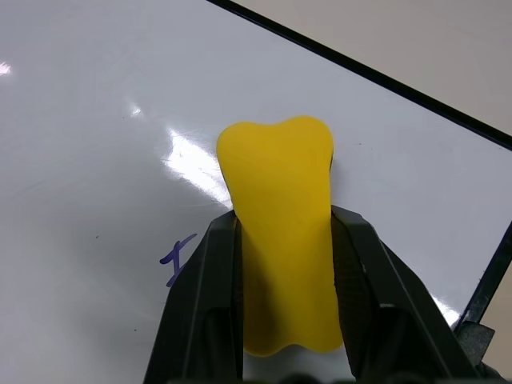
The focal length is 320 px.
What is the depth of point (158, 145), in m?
0.126
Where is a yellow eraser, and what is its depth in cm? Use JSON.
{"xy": [274, 164], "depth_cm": 9.3}
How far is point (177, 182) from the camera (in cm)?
12.2
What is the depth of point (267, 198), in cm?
9.1
